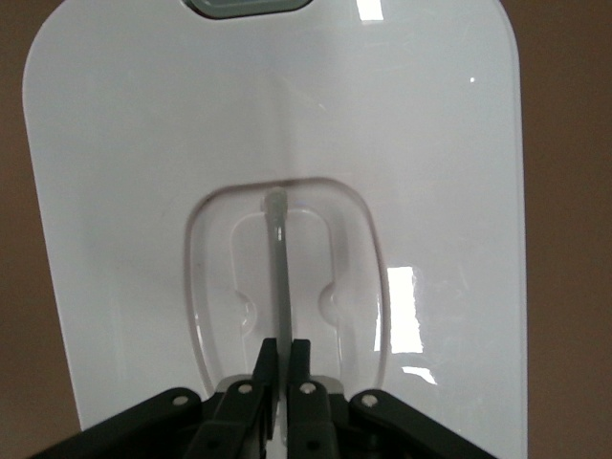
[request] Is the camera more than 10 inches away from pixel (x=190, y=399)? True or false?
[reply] False.
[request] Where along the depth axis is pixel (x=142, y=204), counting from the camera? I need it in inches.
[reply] 6.9 inches.
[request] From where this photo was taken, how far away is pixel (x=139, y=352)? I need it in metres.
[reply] 0.185 metres.
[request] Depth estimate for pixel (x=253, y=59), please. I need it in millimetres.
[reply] 165 millimetres.
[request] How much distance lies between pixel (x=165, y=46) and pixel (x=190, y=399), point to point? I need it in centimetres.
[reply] 14.7 centimetres.
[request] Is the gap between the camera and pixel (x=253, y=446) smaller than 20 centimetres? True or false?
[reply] True.
